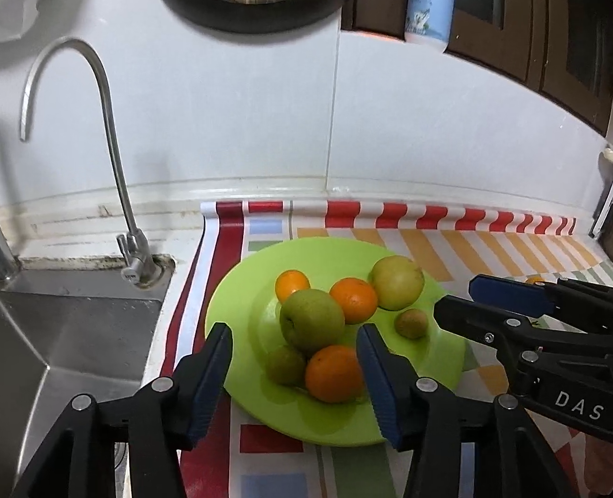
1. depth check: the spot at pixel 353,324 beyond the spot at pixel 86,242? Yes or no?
no
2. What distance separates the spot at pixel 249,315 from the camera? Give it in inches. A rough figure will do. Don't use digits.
nine inches
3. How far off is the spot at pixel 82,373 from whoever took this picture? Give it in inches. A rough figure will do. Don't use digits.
eight inches
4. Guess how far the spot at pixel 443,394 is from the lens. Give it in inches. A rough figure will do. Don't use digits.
three inches
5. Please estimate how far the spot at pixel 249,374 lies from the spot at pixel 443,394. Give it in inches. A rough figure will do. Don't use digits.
six inches
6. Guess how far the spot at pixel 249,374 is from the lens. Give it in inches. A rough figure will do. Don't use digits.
seven inches
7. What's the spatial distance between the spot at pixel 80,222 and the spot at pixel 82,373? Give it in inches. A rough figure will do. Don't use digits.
nine inches
